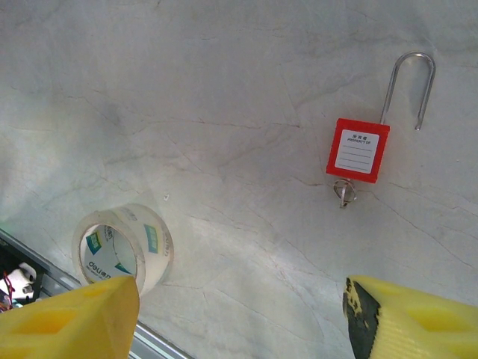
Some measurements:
Suppose the padlock located at column 357, row 149 is moved to where the tape roll located at column 100, row 242 now sits. Which way does it go in the image, left or right? Answer: left
Numbering the items starting from the image's left edge, which gets number 1, the tape roll located at column 100, row 242 or the padlock located at column 357, row 149? Answer: the tape roll
Tearing strips off a print of this image starting at its top, which of the tape roll located at column 100, row 242 or the padlock located at column 357, row 149 is torn away first? Answer: the padlock
If the padlock located at column 357, row 149 and the tape roll located at column 100, row 242 were slid sideways until both sat on one line of sight from the camera, which would block the view of the other, the padlock located at column 357, row 149 or the tape roll located at column 100, row 242? Answer: the padlock
For the tape roll located at column 100, row 242 and the padlock located at column 357, row 149 to be equally far from the camera by moving only the tape roll located at column 100, row 242, should the tape roll located at column 100, row 242 go toward the camera or away from the camera? Answer: toward the camera
